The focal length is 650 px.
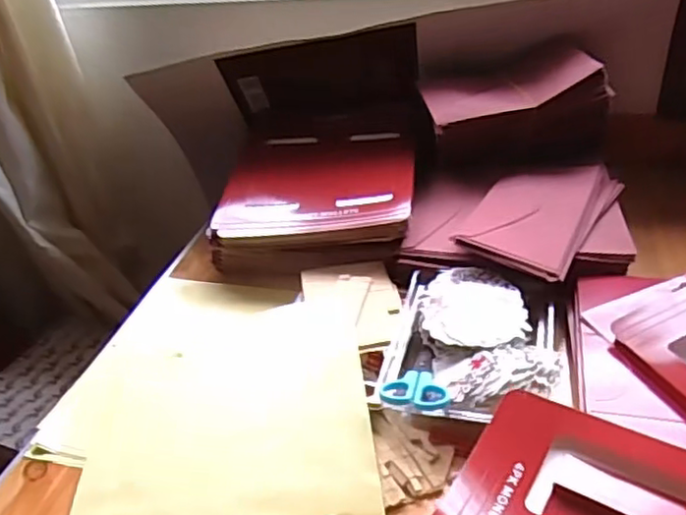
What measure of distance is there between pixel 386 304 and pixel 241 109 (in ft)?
1.221

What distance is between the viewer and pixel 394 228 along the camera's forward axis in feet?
2.056

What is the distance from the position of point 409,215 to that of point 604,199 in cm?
19.6

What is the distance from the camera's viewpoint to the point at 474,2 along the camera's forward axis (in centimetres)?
76.1

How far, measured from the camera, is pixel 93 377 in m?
0.562

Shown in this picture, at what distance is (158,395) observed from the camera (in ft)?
1.743

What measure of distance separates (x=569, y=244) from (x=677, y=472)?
0.239 metres

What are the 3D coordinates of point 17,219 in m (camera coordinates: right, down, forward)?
(-0.440, -0.051, 0.882)

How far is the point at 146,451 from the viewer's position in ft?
1.604

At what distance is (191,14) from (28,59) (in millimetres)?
223

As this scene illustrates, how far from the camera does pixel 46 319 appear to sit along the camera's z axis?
122.6 cm

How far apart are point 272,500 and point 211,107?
1.709 feet

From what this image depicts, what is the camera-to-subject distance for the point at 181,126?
837mm

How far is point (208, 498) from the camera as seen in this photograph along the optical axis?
17.70 inches

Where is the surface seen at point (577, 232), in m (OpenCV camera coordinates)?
(0.216, -0.023, 0.603)

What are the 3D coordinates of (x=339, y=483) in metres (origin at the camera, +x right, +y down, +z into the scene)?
(-0.002, 0.155, 0.449)

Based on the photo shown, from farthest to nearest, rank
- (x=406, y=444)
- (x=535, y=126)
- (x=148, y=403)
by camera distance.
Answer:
(x=535, y=126), (x=148, y=403), (x=406, y=444)

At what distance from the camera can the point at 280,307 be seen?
0.610 m

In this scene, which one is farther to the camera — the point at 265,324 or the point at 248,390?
the point at 265,324

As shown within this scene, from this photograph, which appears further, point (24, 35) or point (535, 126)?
point (24, 35)

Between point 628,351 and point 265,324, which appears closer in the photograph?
point 628,351

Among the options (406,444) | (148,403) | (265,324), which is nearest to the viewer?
(406,444)

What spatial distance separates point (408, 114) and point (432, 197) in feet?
0.418
